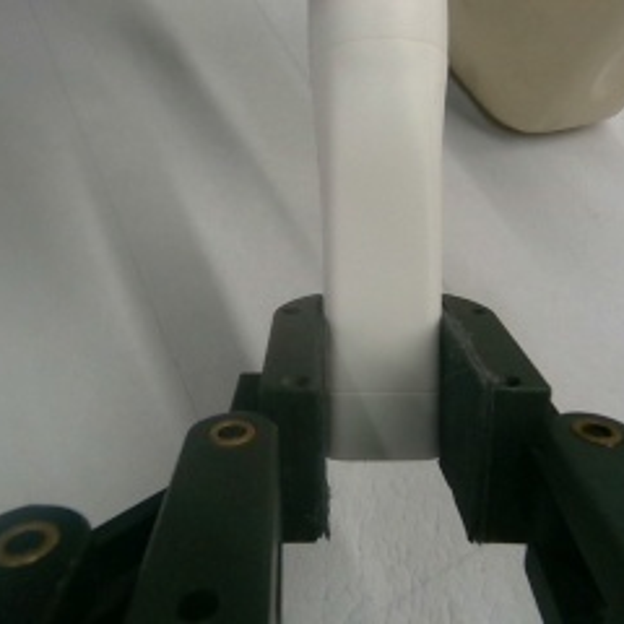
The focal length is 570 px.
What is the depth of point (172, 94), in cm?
20.4
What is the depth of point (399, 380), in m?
0.08
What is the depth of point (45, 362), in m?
0.14
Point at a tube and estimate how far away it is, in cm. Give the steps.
Position in the image: (378, 219)
Endpoints: (323, 230), (440, 230)
Span in pixels = 440 - 323 = 117 px
Actual span ~ 1.7 cm
Depth = focal length * actual span / span in pixels = 570 * 1.7 / 117 = 8.3 cm
